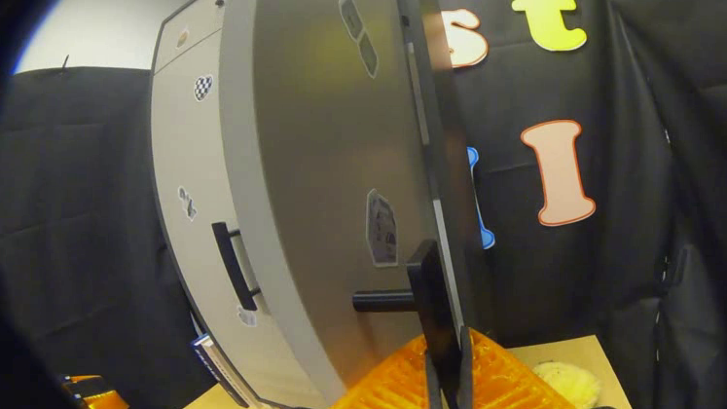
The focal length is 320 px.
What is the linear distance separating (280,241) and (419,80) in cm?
22.7

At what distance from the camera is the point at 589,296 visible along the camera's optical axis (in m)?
0.698

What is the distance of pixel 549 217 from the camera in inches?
27.88

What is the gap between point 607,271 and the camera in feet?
2.180

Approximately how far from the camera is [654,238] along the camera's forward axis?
1.871 ft

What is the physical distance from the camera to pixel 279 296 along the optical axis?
0.107 metres

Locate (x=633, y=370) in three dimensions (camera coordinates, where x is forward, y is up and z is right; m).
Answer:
(0.619, -0.672, 0.847)

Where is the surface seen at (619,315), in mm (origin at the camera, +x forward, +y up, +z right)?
(662, -403, 749)

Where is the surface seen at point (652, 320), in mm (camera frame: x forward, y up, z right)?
(605, -442, 870)

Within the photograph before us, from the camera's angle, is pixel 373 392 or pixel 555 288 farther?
pixel 555 288

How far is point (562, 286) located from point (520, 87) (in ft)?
2.120

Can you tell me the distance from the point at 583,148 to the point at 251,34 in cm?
81.7

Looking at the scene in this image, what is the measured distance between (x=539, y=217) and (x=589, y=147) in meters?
0.254

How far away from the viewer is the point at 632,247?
2.028 feet

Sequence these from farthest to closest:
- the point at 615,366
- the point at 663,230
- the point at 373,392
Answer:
the point at 615,366 > the point at 663,230 > the point at 373,392

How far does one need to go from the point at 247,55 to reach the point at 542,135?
77.7 cm

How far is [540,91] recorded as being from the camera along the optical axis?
0.661 m

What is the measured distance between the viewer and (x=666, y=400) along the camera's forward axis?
16.62 inches

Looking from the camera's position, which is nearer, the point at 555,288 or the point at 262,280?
the point at 262,280

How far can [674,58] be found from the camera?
13.44 inches

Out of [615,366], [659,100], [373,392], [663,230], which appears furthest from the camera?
[615,366]

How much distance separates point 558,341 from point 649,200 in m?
0.571

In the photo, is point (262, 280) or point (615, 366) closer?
point (262, 280)
